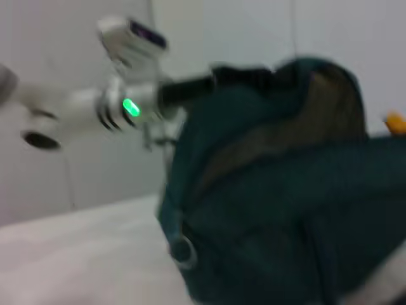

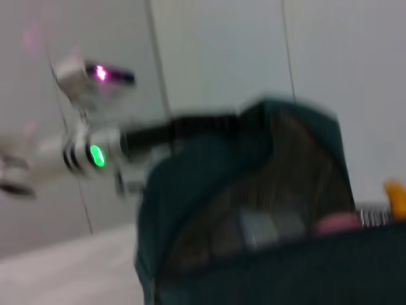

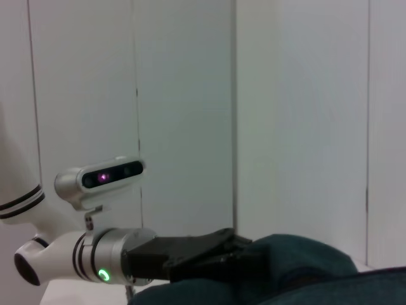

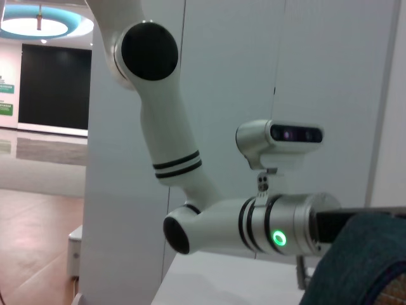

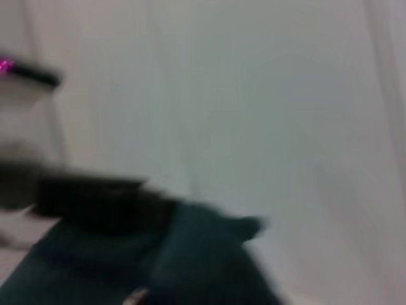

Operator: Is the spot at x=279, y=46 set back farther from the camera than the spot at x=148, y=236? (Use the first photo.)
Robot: yes
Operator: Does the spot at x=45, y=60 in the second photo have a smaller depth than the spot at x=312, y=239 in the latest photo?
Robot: no
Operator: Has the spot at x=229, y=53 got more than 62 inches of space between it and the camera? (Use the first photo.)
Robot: no
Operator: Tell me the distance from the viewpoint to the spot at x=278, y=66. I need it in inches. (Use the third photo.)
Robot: approximately 38.6 inches
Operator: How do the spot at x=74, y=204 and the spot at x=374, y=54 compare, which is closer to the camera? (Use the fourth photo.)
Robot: the spot at x=374, y=54
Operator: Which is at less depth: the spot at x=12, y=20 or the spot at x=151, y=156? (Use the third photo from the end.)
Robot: the spot at x=12, y=20
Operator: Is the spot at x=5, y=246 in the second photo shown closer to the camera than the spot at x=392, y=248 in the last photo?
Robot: no
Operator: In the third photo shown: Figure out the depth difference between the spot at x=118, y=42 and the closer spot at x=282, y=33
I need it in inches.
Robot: approximately 10.2 inches
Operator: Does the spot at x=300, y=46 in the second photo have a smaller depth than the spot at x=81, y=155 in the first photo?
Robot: yes
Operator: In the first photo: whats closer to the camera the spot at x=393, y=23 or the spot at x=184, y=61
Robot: the spot at x=393, y=23
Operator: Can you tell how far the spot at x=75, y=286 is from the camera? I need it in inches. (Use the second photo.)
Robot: approximately 20.2 inches
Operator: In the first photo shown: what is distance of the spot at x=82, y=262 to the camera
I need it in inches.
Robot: approximately 20.6 inches
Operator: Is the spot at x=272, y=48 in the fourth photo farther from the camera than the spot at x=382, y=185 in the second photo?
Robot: yes
